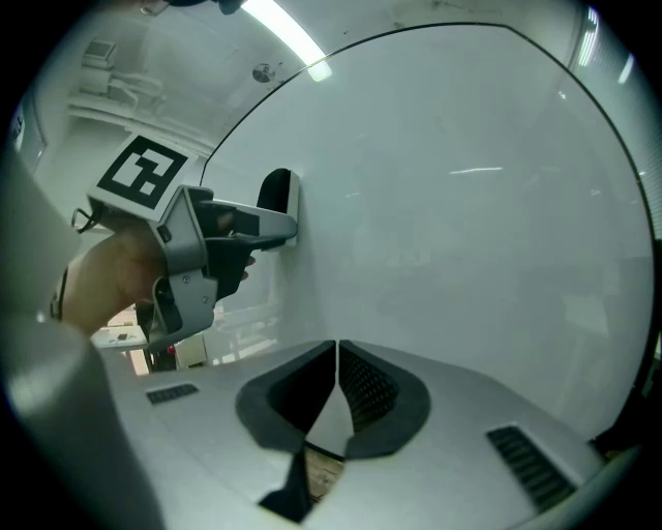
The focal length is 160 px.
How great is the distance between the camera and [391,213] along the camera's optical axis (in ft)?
0.479

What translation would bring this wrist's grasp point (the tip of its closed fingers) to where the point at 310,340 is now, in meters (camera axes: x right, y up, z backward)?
(-0.022, -0.044, -0.080)

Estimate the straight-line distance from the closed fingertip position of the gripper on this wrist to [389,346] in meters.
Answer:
0.077

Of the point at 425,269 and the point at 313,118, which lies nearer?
the point at 425,269

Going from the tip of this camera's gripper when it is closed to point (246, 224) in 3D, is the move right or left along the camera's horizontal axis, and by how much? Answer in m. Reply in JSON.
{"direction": "left", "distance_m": 0.070}

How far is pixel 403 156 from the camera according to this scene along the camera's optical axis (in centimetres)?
14.0

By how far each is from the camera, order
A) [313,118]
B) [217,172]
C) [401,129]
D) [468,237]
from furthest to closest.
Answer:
[217,172] > [313,118] > [401,129] > [468,237]

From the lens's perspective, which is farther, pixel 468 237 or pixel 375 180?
pixel 375 180

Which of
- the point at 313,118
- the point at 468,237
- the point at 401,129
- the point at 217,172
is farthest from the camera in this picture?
the point at 217,172

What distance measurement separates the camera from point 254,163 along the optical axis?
27.8 cm

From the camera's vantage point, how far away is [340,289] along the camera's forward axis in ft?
0.555

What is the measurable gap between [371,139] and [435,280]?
0.175 meters

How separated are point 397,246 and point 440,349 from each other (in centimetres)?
10.5

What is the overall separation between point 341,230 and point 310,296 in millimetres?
88

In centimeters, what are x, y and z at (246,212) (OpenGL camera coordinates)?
(-7.7, 4.5, -12.5)

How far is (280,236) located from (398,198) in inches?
5.02

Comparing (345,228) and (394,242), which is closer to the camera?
(394,242)

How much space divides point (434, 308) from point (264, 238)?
0.171 metres

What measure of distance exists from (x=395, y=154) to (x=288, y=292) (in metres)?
0.215

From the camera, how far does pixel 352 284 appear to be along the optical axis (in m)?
0.163

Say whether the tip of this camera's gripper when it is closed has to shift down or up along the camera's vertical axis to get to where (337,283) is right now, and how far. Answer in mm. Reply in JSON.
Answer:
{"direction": "up", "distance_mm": 32}

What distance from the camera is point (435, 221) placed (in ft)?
0.412

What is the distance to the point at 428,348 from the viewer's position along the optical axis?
122 millimetres

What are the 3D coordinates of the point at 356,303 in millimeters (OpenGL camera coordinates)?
(24, -42, -160)

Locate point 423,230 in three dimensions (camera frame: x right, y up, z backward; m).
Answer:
(0.083, 0.031, -0.131)

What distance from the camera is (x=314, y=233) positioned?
0.623 feet

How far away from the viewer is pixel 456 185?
0.115m
